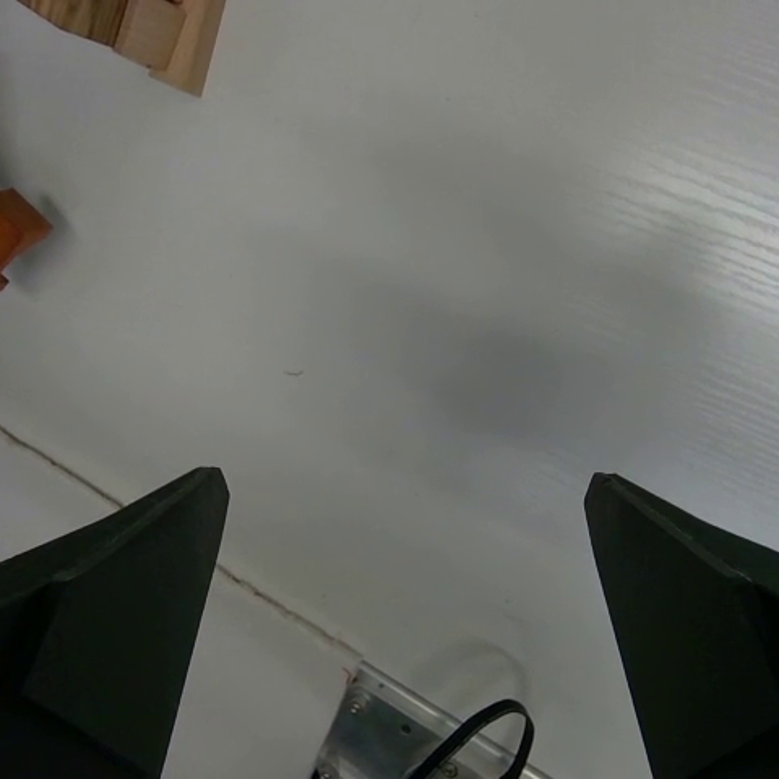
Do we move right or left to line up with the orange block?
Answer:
left
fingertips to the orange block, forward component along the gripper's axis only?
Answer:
21.9 centimeters
